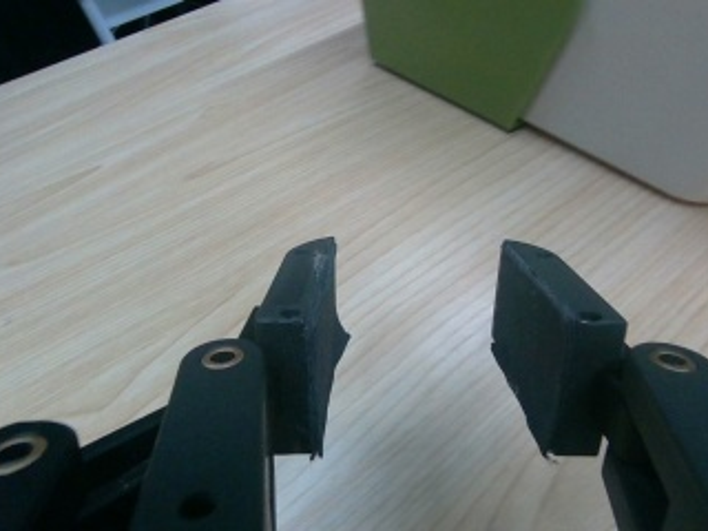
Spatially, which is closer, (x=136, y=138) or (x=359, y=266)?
(x=359, y=266)

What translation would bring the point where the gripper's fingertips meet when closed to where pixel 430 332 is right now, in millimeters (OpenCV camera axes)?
(12, 16, 52)

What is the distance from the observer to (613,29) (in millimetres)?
164

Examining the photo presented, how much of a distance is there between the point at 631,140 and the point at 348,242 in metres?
0.119

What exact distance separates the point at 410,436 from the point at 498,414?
0.027m

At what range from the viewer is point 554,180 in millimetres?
204

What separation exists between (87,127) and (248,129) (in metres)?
0.120

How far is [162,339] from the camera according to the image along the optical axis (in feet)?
0.613

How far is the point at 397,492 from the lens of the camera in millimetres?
133

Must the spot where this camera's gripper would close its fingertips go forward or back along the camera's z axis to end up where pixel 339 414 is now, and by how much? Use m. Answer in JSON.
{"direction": "forward", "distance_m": 0.039}

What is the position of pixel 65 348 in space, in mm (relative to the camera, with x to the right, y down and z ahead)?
(-113, 33, 193)

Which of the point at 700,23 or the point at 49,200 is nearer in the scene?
the point at 700,23

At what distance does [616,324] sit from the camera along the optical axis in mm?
70

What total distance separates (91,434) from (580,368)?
6.25 inches

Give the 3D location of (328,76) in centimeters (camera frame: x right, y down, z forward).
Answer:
(-1.6, -12.0, 30.5)

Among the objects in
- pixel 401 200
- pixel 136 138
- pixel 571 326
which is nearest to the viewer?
pixel 571 326

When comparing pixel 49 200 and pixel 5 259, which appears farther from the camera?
pixel 49 200

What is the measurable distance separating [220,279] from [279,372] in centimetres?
13.3

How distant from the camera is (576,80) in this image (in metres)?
0.189

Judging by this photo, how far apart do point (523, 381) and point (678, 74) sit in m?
0.131

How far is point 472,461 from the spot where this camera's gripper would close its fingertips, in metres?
0.056

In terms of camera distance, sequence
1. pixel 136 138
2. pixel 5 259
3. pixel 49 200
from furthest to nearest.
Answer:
1. pixel 136 138
2. pixel 49 200
3. pixel 5 259

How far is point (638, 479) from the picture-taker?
0.213 ft

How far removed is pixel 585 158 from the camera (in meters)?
0.210

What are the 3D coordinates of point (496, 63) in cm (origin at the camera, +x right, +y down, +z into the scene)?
(6.4, -9.0, 21.1)

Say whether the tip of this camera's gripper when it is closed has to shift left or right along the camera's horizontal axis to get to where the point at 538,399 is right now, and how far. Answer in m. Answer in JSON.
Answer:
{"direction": "right", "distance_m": 0.018}

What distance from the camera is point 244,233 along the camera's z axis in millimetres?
219
